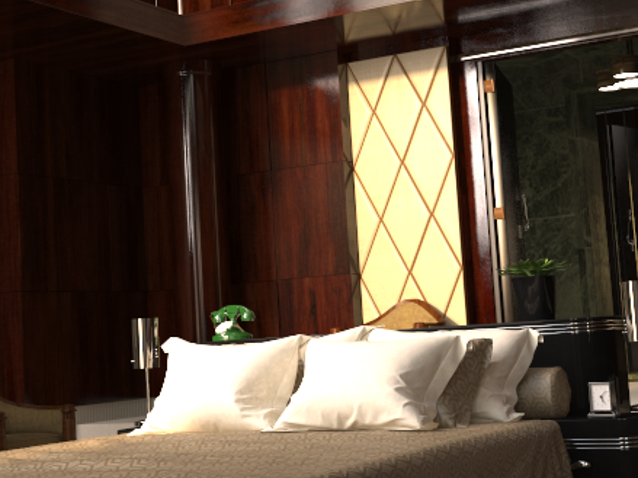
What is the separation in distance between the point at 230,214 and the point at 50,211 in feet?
3.34

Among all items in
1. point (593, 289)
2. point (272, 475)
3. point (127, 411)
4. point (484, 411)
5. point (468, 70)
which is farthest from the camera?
point (593, 289)

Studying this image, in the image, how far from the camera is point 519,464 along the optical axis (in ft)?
11.3

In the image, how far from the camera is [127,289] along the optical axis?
7367 mm

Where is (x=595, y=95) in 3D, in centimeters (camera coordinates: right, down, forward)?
(178, -93, 827)

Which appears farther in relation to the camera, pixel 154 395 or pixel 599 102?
pixel 599 102

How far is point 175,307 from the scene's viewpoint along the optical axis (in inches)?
276

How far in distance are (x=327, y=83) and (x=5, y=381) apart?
231 cm

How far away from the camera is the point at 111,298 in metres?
7.24

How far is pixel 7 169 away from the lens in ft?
22.0

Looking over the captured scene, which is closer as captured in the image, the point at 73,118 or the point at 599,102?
the point at 73,118

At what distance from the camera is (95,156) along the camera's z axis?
23.7 feet

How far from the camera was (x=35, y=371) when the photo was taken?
666 cm

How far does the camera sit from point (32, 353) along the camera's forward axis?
6651 mm

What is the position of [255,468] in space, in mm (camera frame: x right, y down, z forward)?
(-135, 483, 2744)

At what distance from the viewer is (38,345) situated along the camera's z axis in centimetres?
670

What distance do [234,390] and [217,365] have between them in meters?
0.12

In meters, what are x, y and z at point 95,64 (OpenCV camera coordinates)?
(-1.22, -0.95, 6.99)

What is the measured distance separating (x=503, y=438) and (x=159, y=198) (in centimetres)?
443

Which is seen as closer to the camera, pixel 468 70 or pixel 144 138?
pixel 468 70

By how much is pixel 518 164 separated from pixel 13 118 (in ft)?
9.40

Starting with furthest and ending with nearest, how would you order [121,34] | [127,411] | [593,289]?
[593,289] > [127,411] > [121,34]

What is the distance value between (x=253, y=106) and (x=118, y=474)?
4643 millimetres
